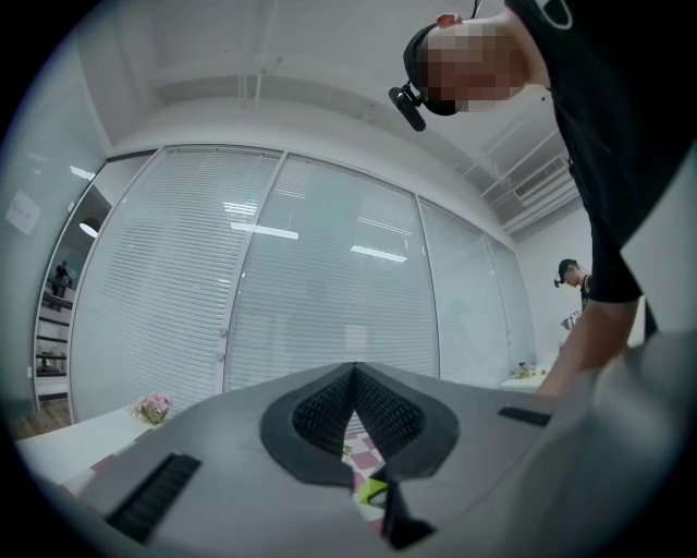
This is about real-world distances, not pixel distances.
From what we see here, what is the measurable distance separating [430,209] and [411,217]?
1.096 ft

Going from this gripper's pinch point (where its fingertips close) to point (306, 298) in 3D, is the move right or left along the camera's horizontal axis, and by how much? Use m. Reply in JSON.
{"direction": "left", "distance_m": 0.207}

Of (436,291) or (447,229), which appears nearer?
(436,291)

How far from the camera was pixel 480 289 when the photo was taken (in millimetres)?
1257

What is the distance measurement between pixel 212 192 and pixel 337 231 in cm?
78.5

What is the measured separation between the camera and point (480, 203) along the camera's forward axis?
2.05 meters

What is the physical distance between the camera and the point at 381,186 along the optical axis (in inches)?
47.38

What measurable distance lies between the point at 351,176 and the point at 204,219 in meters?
1.02

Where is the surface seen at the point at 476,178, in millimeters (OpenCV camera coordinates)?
(2088, -1689, 2065)

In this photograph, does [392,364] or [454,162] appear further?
[454,162]

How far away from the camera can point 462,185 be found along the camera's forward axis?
1962mm

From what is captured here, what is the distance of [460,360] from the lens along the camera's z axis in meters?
0.91

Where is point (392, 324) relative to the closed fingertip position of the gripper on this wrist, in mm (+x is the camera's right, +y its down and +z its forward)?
(213, 180, 719)

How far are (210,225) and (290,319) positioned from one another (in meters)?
0.64

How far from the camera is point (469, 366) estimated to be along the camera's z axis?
93.1 centimetres

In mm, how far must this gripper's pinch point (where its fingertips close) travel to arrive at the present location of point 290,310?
640

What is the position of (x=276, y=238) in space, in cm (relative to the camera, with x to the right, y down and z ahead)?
(-37.5, -21.0, 77.2)

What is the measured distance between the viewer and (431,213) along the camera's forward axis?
1.33m

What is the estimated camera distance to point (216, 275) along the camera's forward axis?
612 mm

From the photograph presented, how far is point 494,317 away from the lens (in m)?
1.23

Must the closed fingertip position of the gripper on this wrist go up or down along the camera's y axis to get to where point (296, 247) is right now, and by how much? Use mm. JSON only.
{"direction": "up", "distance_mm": 214}

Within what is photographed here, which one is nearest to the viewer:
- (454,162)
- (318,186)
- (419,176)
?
(318,186)

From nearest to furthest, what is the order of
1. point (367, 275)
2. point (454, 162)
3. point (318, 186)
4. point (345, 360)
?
point (345, 360)
point (367, 275)
point (318, 186)
point (454, 162)

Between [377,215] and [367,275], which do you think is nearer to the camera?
[367,275]

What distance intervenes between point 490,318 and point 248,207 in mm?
2005

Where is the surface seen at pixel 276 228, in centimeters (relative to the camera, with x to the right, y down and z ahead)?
(-38.6, -26.8, 78.8)

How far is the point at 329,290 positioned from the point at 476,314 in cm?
118.9
